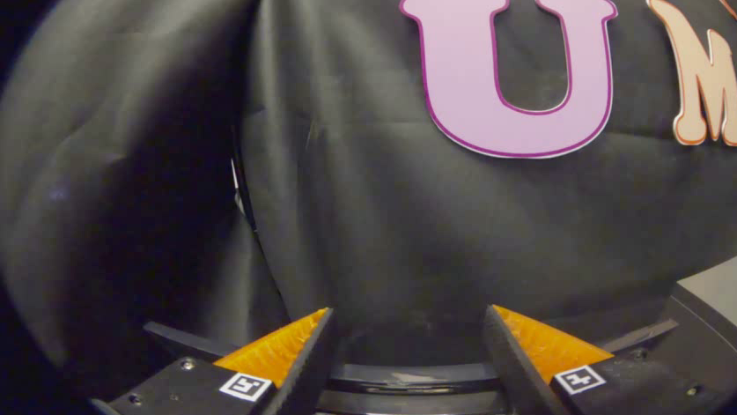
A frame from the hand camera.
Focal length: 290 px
1. Report the depth value at the surface at (551, 129).
Options: 562 millimetres | 271 millimetres | 391 millimetres
271 millimetres
2. Under 100 millimetres from the camera, the surface at (526, 178)?
Options: No | Yes
No
3. Camera-to-surface at (485, 31) range?
Options: 139 millimetres | 74 millimetres | 486 millimetres | 260 millimetres
260 millimetres
4. camera to the surface at (446, 248) distance pls
Options: 475 millimetres | 337 millimetres
337 millimetres
